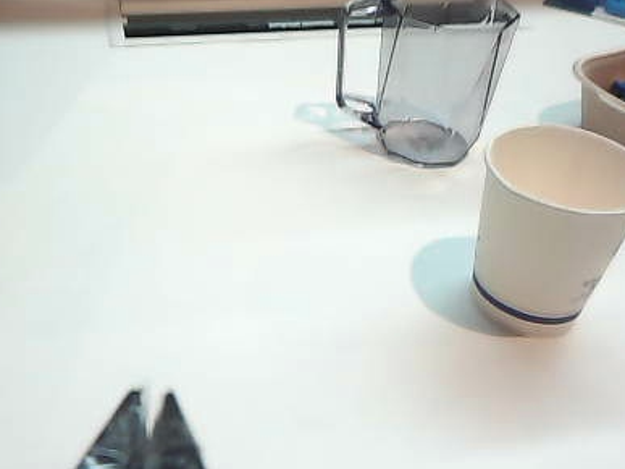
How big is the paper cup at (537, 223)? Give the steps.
Actual size ≈ 10.2 cm
Endpoints: (483, 309), (595, 135)
Size in the image = √((595 − 483)² + (309 − 135)²) = 207 px
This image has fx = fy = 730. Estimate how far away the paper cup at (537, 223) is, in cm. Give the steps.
Depth = focal length × actual size ÷ size in the image = 730 × 10.2 ÷ 207 = 36.0 cm
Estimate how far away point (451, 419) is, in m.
0.32
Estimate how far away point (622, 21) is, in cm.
71.5
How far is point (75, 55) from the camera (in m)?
0.61
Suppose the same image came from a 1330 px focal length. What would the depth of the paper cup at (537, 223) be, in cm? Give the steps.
Depth = focal length × actual size ÷ size in the image = 1330 × 10.2 ÷ 207 = 65.5 cm
